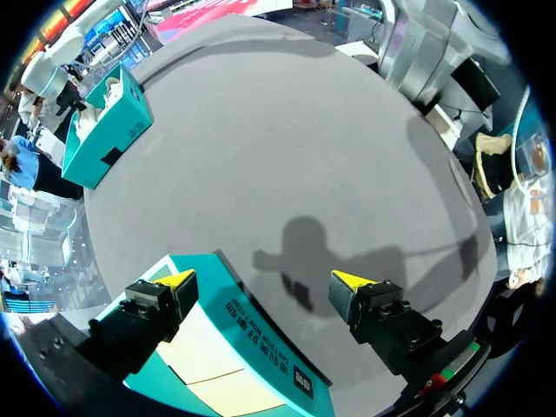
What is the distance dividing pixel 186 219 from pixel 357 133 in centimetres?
38.6

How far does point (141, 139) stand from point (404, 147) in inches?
26.06

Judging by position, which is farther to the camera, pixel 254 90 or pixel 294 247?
pixel 254 90

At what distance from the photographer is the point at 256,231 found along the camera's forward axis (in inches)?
12.24

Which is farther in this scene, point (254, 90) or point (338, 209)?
point (254, 90)

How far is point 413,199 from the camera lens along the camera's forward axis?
0.964ft

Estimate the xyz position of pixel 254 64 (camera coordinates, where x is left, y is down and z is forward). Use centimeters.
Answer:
(5.0, -40.8, 40.4)

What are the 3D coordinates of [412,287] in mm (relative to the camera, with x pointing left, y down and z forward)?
(-276, 156, 260)

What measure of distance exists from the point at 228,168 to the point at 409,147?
0.403 m

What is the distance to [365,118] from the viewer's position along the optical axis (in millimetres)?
338

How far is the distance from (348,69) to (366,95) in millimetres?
114

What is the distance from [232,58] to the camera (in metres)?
0.423

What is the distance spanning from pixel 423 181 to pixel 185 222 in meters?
0.505

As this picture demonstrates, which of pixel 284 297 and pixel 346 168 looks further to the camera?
pixel 346 168

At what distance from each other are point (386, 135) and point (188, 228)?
457 millimetres

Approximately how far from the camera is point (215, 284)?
0.226m

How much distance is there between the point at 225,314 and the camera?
0.622 ft

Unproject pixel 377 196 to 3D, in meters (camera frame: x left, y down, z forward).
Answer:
(-0.196, -0.021, 0.303)

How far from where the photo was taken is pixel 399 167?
0.309 metres

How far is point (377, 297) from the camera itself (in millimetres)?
63

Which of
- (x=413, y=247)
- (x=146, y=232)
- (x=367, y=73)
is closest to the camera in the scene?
(x=413, y=247)

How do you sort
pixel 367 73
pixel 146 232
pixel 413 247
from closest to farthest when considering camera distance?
pixel 413 247, pixel 146 232, pixel 367 73

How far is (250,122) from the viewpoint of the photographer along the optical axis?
35.8 cm
